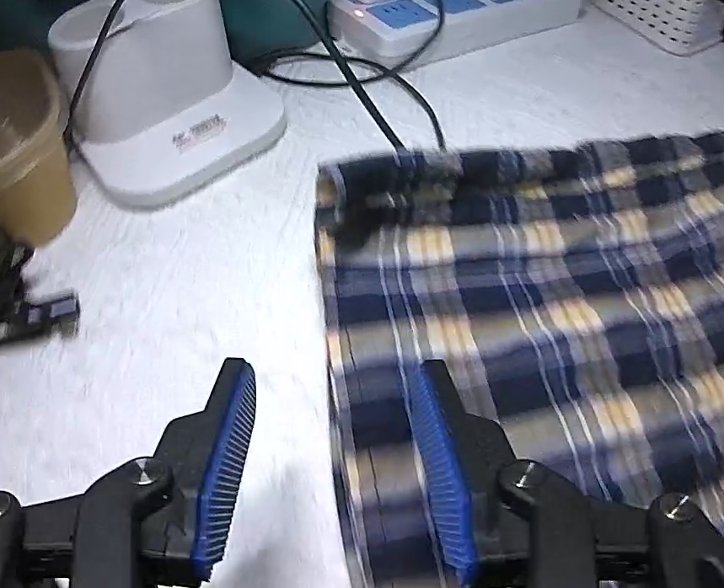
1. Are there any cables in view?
Yes, dark cables run across the upper part of the photo.
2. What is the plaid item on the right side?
It is a piece of cloth with a dark blue, grey and yellowish plaid pattern.
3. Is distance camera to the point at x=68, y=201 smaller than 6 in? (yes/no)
no
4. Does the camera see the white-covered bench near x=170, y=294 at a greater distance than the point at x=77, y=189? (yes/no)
no
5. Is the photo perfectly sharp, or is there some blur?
There is some blur, so the photo is not perfectly sharp.
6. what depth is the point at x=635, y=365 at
6.9 in
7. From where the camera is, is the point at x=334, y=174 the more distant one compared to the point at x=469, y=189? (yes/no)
no
